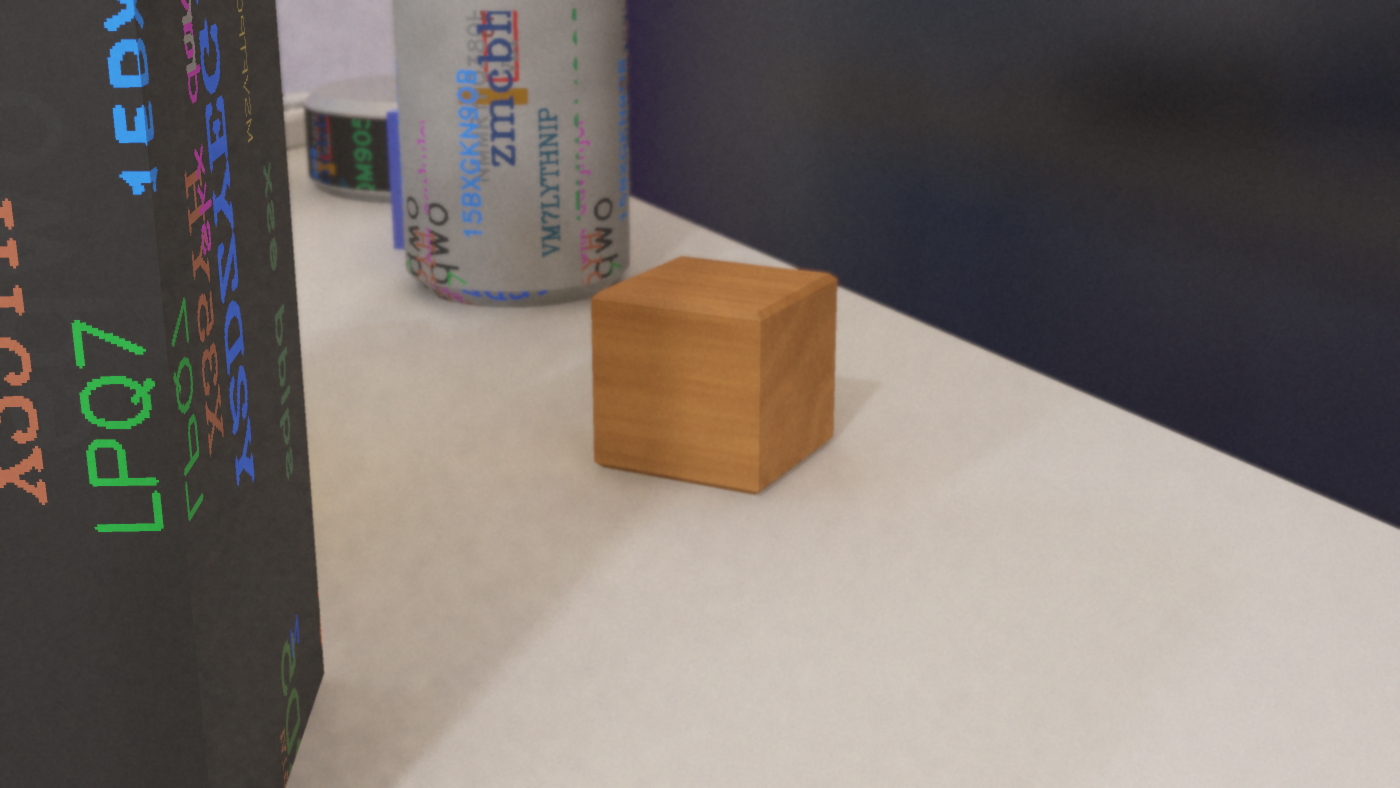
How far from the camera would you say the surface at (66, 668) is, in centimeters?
18.5 cm
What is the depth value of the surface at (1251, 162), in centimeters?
50.9 cm
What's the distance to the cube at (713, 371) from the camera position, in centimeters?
33.3 cm
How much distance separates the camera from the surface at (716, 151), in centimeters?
81.9 cm
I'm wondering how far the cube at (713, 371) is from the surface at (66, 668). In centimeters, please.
16.8 cm
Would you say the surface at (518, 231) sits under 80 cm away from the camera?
yes
